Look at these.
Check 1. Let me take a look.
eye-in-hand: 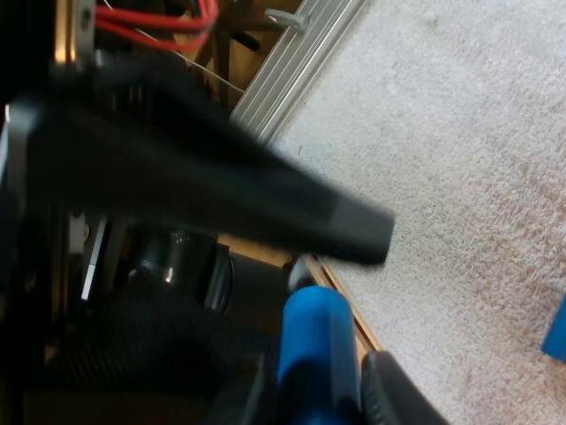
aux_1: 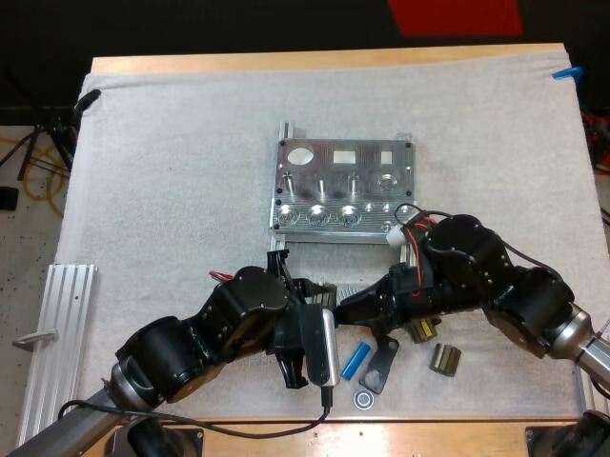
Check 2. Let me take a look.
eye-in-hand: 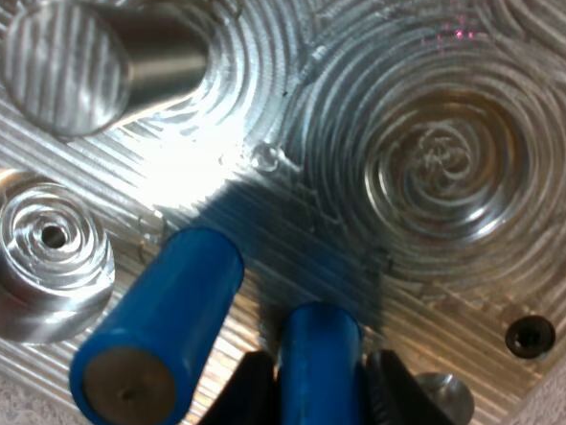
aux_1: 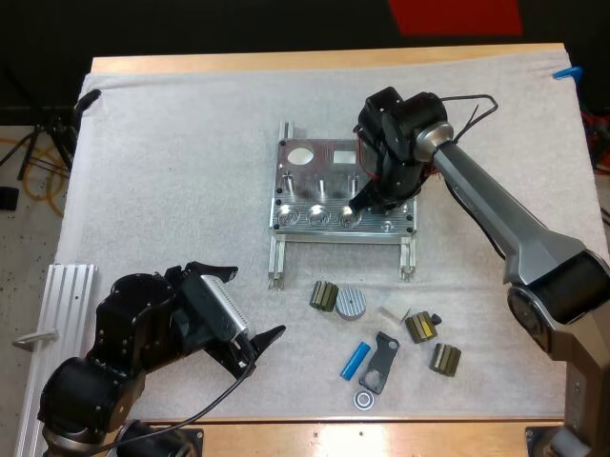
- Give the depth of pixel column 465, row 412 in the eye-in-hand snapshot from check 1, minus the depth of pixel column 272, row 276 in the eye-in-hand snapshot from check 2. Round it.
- 22 centimetres
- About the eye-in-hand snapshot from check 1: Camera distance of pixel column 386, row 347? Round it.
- 40 centimetres
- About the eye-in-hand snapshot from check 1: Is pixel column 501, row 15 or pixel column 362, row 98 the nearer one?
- Pixel column 501, row 15
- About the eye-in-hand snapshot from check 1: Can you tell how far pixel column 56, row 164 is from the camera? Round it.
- 11 centimetres
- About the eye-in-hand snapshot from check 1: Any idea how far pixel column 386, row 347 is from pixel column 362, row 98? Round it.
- 21 centimetres
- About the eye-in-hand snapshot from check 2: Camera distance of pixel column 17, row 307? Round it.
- 13 centimetres
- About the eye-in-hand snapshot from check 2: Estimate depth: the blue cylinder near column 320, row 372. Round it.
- 10 centimetres
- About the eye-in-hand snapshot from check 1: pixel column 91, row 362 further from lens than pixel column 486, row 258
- No
